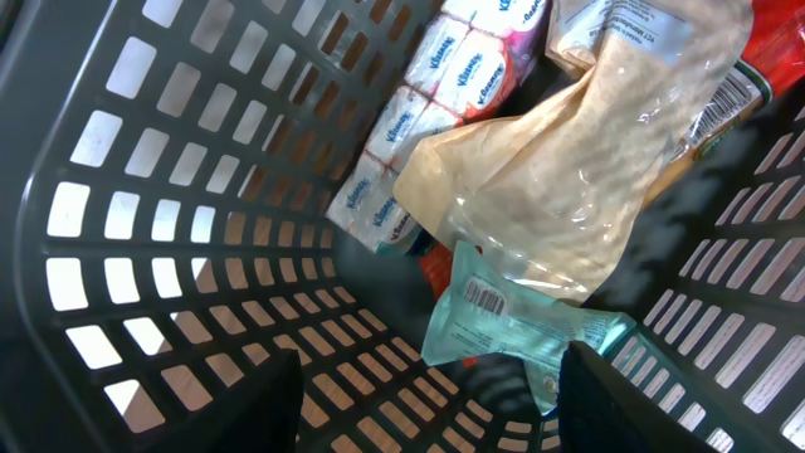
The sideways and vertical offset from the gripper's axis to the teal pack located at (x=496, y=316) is 4.9cm right and 6.7cm down.
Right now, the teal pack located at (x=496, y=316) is 13.4cm from the gripper tips.
